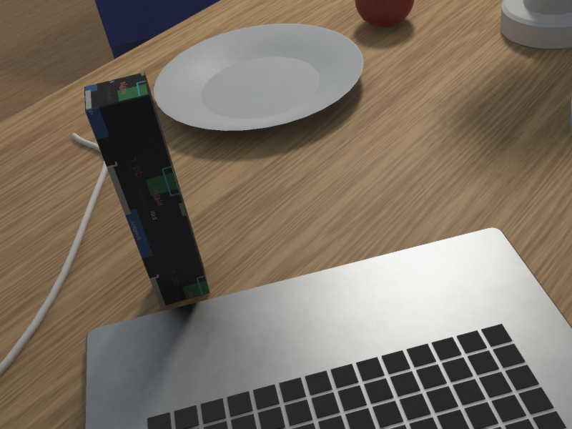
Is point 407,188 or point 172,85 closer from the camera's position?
point 407,188

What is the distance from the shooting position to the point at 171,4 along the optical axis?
5.847 feet

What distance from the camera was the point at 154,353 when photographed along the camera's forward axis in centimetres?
50.8

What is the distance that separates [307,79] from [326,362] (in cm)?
42.8

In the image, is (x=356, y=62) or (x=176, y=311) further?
(x=356, y=62)

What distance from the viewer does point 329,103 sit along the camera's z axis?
72.4cm

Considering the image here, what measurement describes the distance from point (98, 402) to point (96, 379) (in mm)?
21

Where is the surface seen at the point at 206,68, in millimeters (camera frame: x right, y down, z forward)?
(-103, -189, 858)

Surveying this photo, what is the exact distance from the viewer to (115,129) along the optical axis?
17.64 inches

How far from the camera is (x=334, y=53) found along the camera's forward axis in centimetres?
83.0

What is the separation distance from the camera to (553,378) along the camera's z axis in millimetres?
446

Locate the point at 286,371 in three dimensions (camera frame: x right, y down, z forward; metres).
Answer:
(0.000, 0.113, 0.479)

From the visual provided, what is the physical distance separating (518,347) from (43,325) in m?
0.382

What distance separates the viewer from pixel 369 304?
0.517m

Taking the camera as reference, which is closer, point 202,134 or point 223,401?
point 223,401

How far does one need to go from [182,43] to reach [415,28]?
0.325 m

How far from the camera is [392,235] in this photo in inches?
23.18

